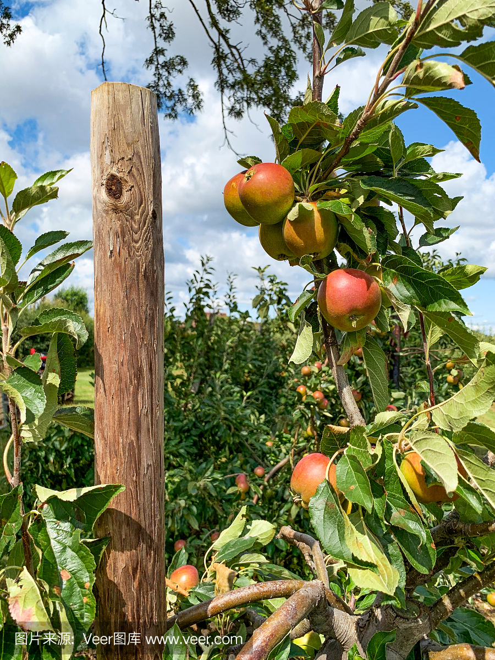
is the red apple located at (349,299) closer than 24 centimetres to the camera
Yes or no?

no

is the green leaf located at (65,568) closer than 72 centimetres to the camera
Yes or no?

yes

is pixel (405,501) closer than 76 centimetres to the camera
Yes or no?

yes

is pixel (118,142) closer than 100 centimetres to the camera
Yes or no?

yes

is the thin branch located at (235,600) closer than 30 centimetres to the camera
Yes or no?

no

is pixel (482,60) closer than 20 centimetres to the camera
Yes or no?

no

